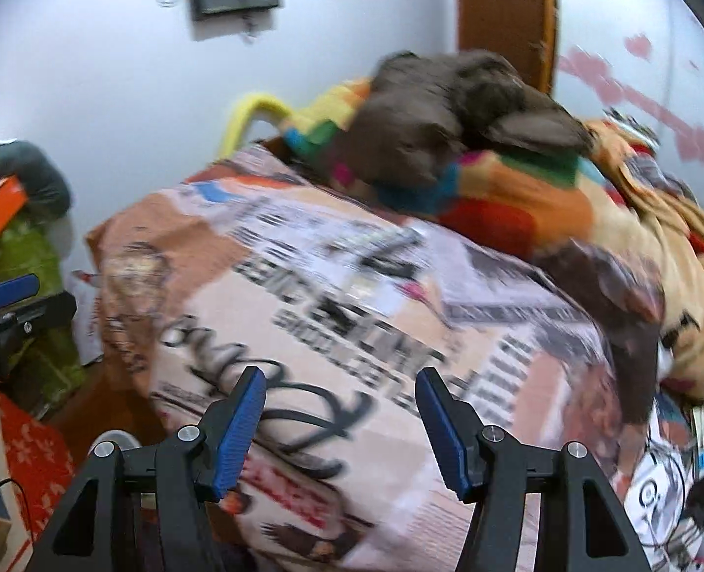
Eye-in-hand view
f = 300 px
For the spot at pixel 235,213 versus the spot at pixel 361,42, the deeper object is the spot at pixel 361,42.
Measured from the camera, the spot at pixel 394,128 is 393 millimeters away.
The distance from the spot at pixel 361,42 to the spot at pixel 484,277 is 1807 millimeters.
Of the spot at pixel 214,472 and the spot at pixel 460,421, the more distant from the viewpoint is the spot at pixel 460,421.
